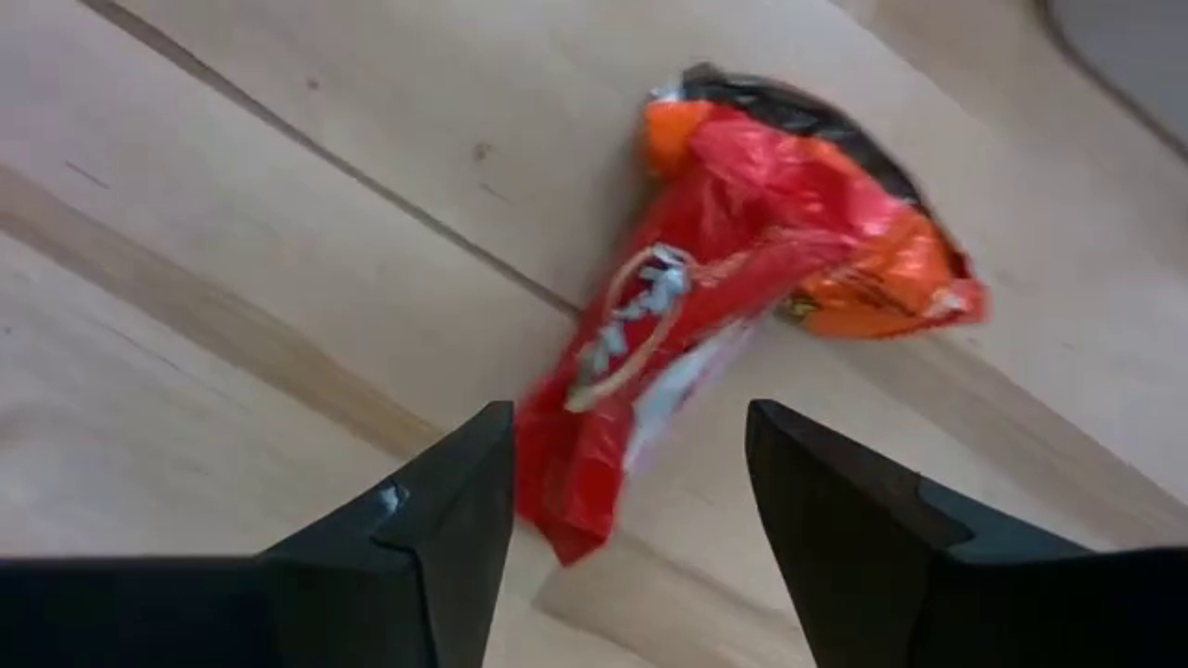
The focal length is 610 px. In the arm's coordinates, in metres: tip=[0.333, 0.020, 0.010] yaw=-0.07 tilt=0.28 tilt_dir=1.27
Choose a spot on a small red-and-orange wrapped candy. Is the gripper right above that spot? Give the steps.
Small red-and-orange wrapped candy: pixel (734, 262)
Going straight down, the gripper lands at: (644, 425)
Gap right in the picture: about 0.014 m
Gap up in the picture: about 0.031 m
Picture right, in the arm's axes = (cos(yaw), sin(yaw)) = (cos(-0.07), sin(-0.07)) = (0.998, -0.070)
Picture up, in the arm's axes = (-sin(yaw), cos(yaw)) = (0.070, 0.998)
Move = gap right * picture right + gap up * picture up = 0.014 * (0.998, -0.070) + 0.031 * (0.070, 0.998) = (0.016, 0.030) m
New position = tip + move = (0.333, 0.020) + (0.016, 0.030) = (0.349, 0.050) m
Distance to move = sqrt(0.016^2 + 0.030^2) = 0.034 m
Lined up (within 0.02 m)? 0.034 >= 0.02, so no
